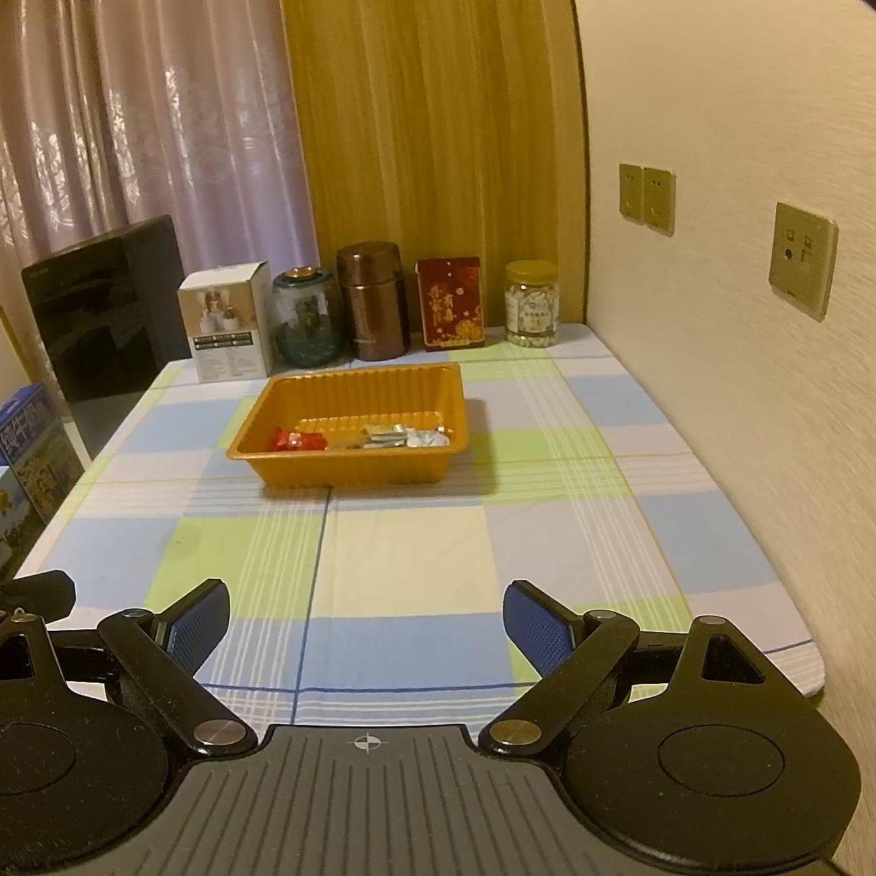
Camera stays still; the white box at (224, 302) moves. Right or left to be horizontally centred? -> right
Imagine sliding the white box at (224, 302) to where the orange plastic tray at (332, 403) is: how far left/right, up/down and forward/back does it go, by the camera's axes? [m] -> right by 0.189, down by 0.182 and back by 0.067
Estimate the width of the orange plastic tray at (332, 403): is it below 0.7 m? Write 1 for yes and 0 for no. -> 1
